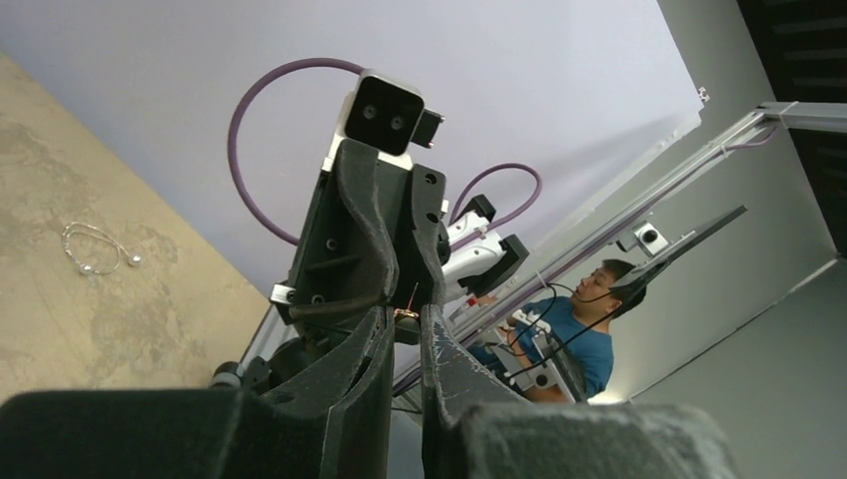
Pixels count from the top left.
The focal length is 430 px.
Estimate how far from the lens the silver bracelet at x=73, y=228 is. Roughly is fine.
~527 mm.
